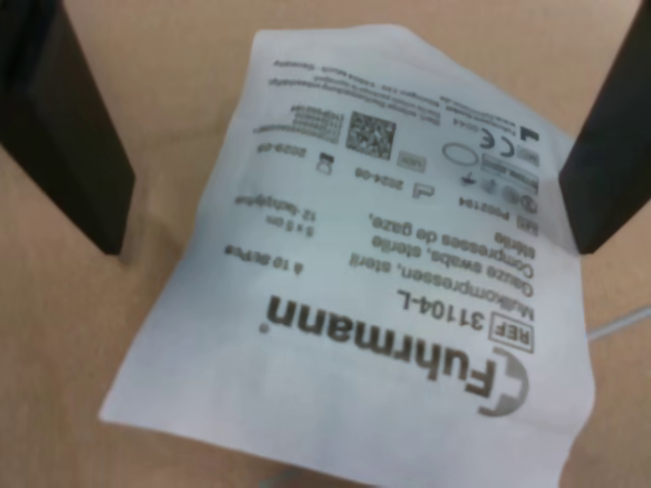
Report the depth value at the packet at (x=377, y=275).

Estimated at 98 mm.

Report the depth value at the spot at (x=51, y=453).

Estimated at 104 mm.

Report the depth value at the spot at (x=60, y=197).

Estimated at 97 mm.

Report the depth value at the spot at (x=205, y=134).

Estimated at 142 mm.

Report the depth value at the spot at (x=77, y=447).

Estimated at 105 mm.

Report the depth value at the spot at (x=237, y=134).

Estimated at 117 mm.

